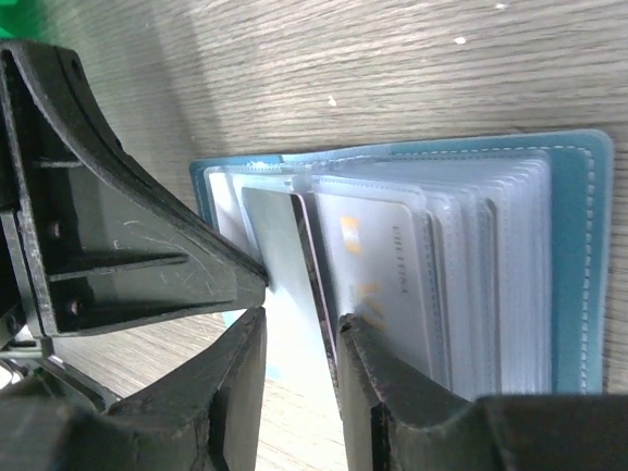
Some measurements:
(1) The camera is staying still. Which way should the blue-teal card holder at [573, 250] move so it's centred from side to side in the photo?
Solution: left
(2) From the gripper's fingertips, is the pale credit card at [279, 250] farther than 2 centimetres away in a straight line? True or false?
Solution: true
